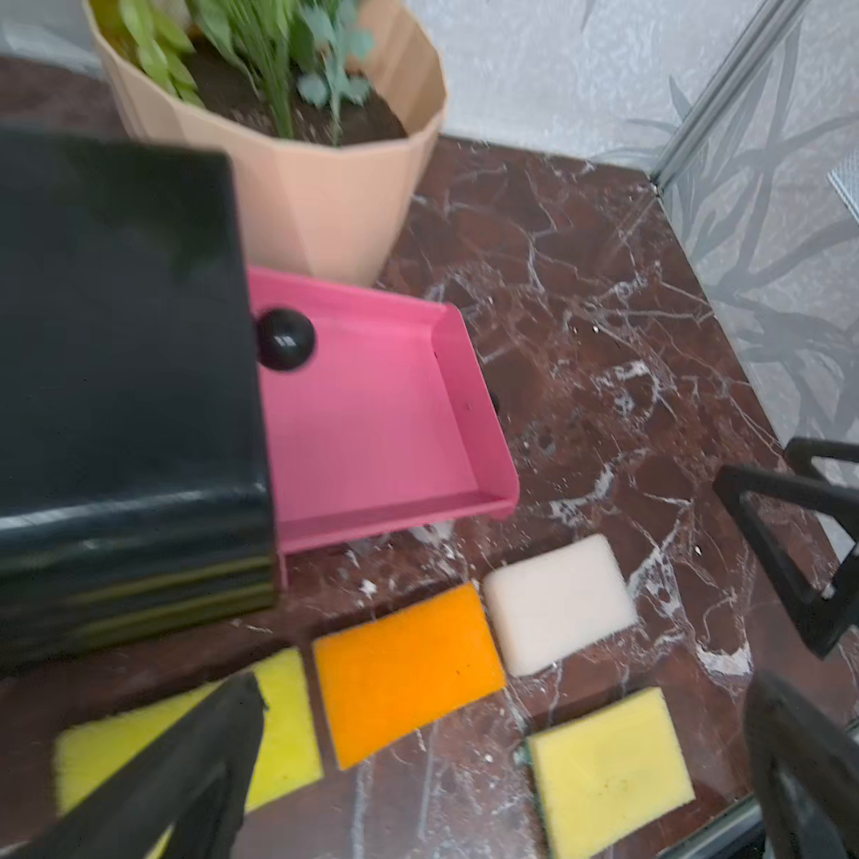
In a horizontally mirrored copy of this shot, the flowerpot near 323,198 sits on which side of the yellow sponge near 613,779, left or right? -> right
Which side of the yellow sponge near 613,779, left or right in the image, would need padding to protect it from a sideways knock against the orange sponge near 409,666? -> left
